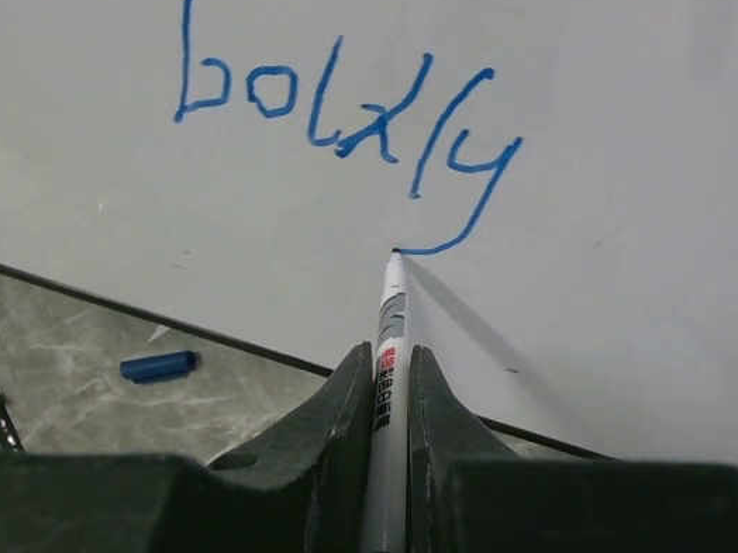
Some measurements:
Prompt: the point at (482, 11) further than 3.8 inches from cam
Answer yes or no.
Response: yes

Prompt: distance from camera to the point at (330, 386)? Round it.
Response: Its depth is about 0.11 meters.

